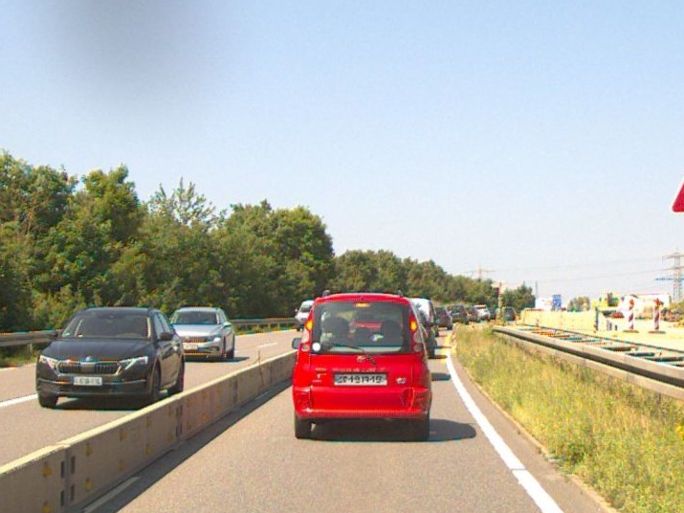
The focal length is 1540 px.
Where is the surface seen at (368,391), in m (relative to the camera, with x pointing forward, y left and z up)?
(17.59, -0.31, -1.48)

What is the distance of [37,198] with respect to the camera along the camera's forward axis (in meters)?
66.1

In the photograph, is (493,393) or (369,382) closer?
(369,382)

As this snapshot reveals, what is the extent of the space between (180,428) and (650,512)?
7.77m

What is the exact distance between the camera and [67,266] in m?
64.2

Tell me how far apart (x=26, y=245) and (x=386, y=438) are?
158 feet

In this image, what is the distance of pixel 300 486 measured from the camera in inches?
522

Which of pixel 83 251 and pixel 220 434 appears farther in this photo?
pixel 83 251

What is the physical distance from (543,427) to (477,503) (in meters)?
5.23

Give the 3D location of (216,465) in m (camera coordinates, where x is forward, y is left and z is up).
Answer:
(15.09, 1.22, -1.94)

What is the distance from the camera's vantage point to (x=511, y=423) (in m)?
20.4

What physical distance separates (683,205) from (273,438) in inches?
260

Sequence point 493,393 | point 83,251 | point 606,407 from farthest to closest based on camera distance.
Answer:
point 83,251 → point 493,393 → point 606,407

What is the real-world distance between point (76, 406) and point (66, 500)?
12.9 m

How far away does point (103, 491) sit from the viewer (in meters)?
12.4

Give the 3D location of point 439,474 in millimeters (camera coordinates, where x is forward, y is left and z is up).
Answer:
(14377, -917, -1941)

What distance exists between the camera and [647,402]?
1754cm

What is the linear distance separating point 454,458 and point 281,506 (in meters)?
4.09

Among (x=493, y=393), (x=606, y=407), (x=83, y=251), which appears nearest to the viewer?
(x=606, y=407)

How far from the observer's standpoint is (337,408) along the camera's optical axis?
17.7 metres

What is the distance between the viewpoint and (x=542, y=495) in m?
12.7

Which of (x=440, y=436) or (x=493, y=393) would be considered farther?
(x=493, y=393)

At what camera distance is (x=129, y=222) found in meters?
78.8
